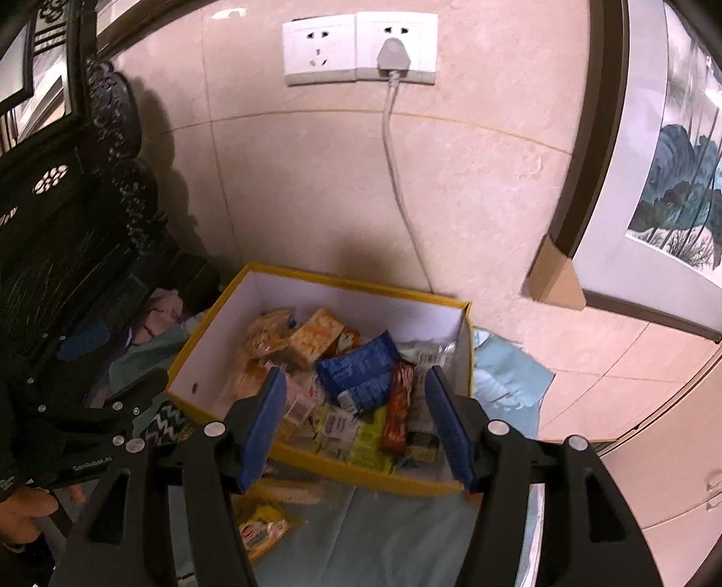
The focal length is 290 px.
blue packet pixel - (356,368)
depth at the red chocolate bar - 31 cm
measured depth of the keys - Not in the image
